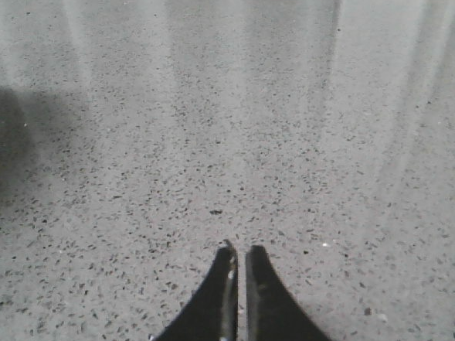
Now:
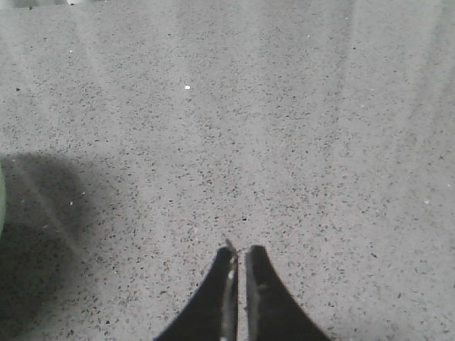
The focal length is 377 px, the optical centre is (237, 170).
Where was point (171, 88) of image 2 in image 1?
[152, 48]
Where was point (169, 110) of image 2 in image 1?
[147, 63]
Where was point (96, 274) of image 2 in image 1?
[40, 180]
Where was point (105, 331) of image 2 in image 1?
[40, 227]
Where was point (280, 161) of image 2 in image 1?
[261, 101]
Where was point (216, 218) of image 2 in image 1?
[187, 140]
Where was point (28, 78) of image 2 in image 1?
[4, 37]
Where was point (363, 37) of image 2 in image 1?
[347, 23]
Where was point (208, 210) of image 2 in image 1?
[179, 134]
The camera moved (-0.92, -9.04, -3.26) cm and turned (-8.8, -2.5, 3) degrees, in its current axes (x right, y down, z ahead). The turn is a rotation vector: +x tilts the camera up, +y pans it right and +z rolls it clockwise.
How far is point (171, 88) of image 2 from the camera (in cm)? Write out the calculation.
Same point in image 1: (152, 48)
Lens distortion: small
With the camera's turn undone = (152, 48) rotated by (8.8, 2.5, -3) degrees = (156, -14)
Parallax in y = -14 - 88 = -102 px
Pixels from centre = -14 - 170 = -184 px
Depth = (focal length * move down - pixels from centre * move ahead) / parallax = (377 * (-9.04) - (-184) * (-3.26)) / (-102) = (-3408.08 - 599.84) / (-102) = -4007.92 / (-102) = 39.3 cm
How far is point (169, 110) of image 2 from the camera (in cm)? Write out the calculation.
Same point in image 1: (147, 63)
Lens distortion: small
With the camera's turn undone = (147, 63) rotated by (8.8, 2.5, -3) degrees = (152, 3)
Parallax in y = 3 - 110 = -107 px
Pixels from centre = 3 - 170 = -167 px
Depth = (focal length * move down - pixels from centre * move ahead) / parallax = (377 * (-9.04) - (-167) * (-3.26)) / (-107) = (-3408.08 - 544.42) / (-107) = -3952.5 / (-107) = 36.9 cm
